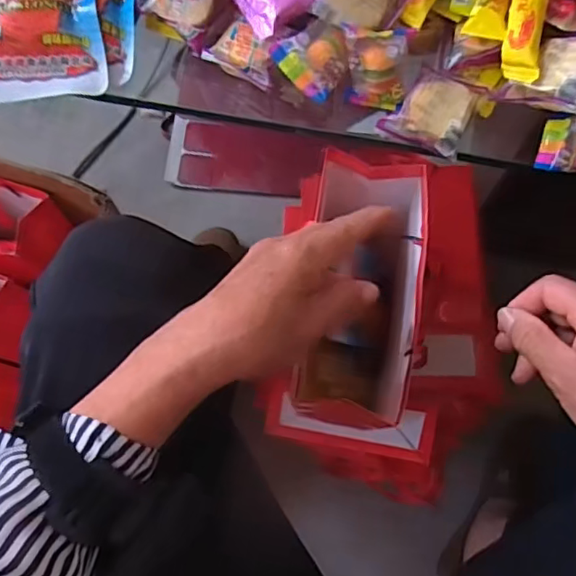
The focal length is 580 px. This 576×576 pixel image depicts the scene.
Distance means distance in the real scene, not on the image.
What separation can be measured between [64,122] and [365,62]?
0.747m

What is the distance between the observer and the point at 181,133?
0.921 metres

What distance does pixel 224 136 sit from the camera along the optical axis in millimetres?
907

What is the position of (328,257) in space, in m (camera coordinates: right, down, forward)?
(0.023, -0.018, 0.330)

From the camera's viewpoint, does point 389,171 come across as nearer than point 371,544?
Yes

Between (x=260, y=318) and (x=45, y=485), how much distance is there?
5.00 inches

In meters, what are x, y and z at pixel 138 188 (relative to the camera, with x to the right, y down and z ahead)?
(-0.235, -0.156, 0.910)

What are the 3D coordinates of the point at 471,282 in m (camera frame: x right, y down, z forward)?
(0.210, -0.006, 0.660)

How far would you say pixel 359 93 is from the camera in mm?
388

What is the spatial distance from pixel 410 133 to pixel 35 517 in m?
0.303

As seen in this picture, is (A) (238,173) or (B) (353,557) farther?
(A) (238,173)

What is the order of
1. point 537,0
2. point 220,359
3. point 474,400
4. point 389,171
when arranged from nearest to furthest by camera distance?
point 220,359 < point 537,0 < point 389,171 < point 474,400

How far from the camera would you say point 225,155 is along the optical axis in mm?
904

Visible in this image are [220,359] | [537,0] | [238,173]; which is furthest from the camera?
[238,173]

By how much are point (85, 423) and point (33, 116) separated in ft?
2.703

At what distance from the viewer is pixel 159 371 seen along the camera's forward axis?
282 millimetres

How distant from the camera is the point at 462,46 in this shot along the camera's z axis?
14.83 inches

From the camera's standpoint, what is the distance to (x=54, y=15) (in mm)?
394

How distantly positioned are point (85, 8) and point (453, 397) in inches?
19.88

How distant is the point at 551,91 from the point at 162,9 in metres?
0.260

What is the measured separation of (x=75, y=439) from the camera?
270 mm

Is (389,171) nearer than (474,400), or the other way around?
(389,171)

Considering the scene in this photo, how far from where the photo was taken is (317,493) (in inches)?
26.92
